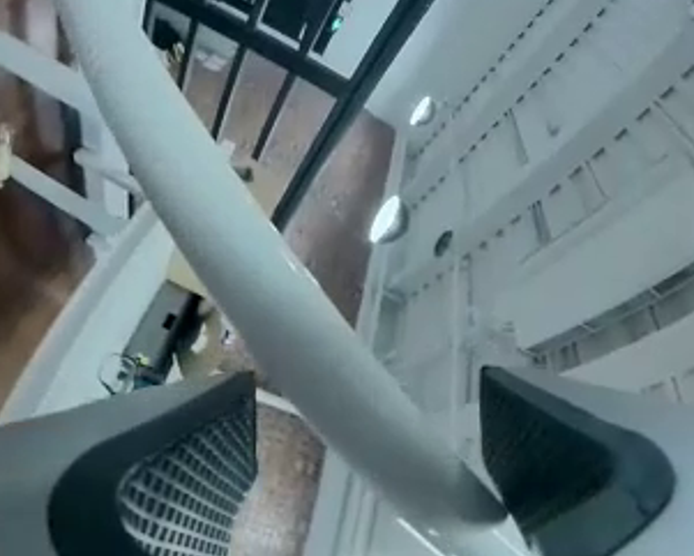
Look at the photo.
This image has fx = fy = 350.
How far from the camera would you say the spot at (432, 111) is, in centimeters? around 493.3 cm
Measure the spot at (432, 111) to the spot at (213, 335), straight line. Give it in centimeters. around 526.2 cm
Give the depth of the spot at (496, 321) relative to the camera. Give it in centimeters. around 254.4 cm
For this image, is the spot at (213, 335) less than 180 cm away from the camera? yep
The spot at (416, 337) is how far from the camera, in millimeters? around 3761 mm
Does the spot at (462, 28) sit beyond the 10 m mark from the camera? nope
